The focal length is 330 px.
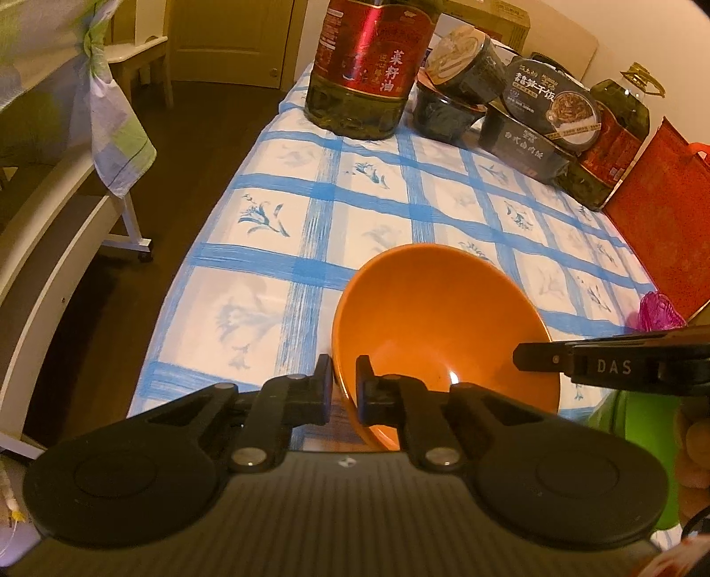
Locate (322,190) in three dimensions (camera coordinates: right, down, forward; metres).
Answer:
(-0.025, -0.099, 0.352)

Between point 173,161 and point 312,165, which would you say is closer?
point 312,165

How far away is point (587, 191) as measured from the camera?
1.747 feet

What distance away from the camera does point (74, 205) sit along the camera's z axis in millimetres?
520

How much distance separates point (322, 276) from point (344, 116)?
0.277 m

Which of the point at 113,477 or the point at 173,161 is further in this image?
the point at 173,161

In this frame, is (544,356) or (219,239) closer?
(544,356)

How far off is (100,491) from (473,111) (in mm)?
587

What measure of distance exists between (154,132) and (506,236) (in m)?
1.425

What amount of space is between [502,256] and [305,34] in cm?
163.6

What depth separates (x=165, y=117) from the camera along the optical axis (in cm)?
124.4

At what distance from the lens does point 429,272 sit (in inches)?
8.38

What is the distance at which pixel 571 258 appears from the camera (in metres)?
0.403

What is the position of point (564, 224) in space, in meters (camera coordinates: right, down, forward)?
(0.368, -0.095, 0.464)

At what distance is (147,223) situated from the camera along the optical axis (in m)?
0.872

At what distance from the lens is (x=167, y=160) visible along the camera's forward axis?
1.061 m

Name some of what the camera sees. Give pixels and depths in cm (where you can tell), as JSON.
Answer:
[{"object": "red woven bag", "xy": [657, 209]}, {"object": "pale wooden chair", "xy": [142, 58], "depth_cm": 87.9}, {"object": "orange bowl", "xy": [439, 320], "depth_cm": 22.5}, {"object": "black meal box", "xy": [528, 133], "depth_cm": 47.7}, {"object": "counter", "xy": [391, 213], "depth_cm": 35.4}]

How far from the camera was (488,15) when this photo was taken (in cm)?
97.8
